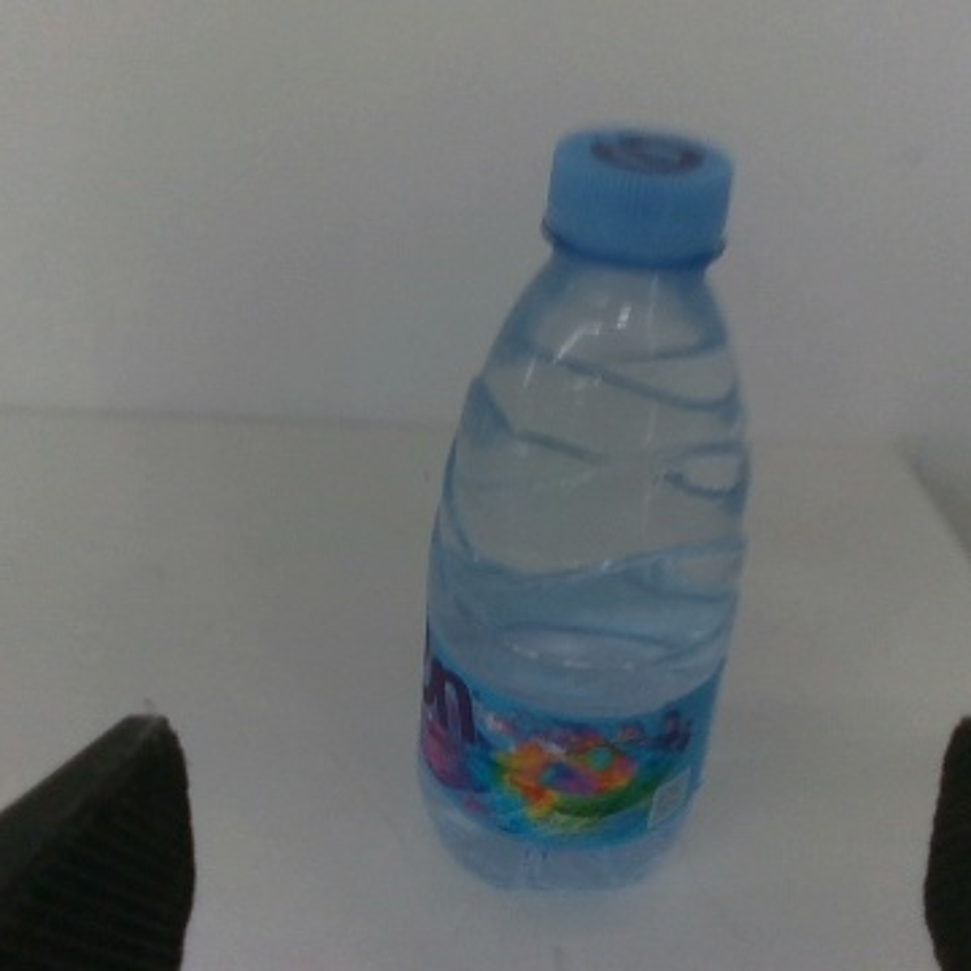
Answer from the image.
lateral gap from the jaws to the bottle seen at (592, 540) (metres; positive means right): 0.011
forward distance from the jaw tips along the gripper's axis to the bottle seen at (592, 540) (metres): 0.111
